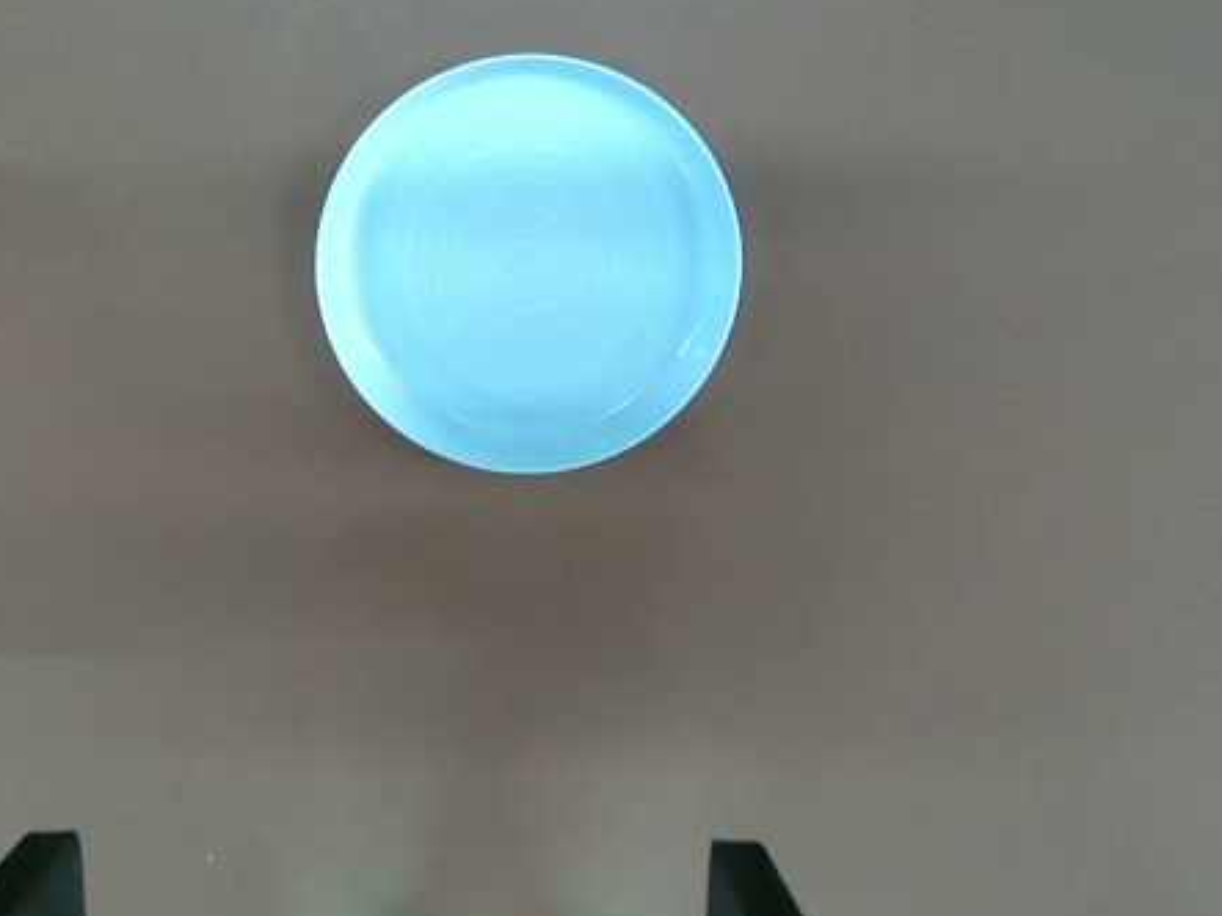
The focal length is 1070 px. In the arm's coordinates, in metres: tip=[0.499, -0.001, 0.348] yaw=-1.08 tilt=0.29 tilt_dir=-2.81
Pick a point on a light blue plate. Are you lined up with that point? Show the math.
Light blue plate: pixel (528, 266)
Spot straight below the gripper: (478, 306)
Gap right in the picture ≈ 0.022 m
Gap up in the picture ≈ 0.018 m
Picture right, in the arm's axes = (cos(yaw), sin(yaw)) = (cos(-1.08), sin(-1.08)) = (0.471, -0.882)
Picture up, in the arm's axes = (-sin(yaw), cos(yaw)) = (0.882, 0.471)
Move = gap right × picture right + gap up × picture up = 0.022 × (0.471, -0.882) + 0.018 × (0.882, 0.471) = (0.026, -0.011) m
New position = tip + move = (0.499, -0.001) + (0.026, -0.011) = (0.525, -0.012) m
Distance to move = √(0.026² + (-0.011)²) = 0.028 m
Lined up (within 0.02 m)? 0.028 ≥ 0.02, so no
